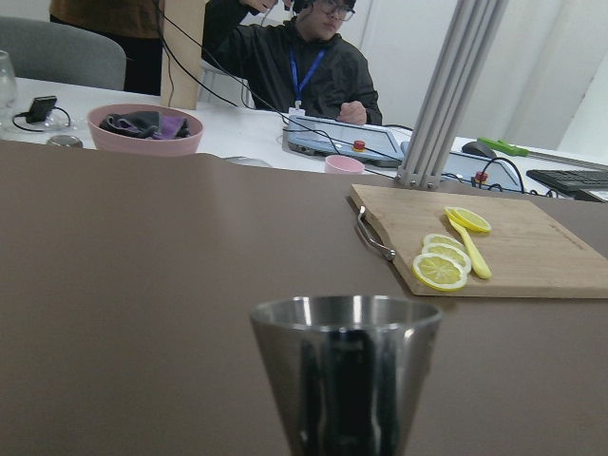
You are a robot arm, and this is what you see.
Let me know the depth of the point at (383, 234).
=> 55 cm
What's the z-distance of the point at (468, 220) from the camera?
=> 59 cm
I wonder if the point at (45, 161) is further away from the camera than the point at (575, 403). Reply YES or NO.
=> YES
What's the as-the-crow-flies distance from the point at (136, 408) to the point at (468, 220)?
=> 46 cm
Work out whether the point at (569, 16) or the point at (162, 222) is the more distant one.
=> The point at (569, 16)
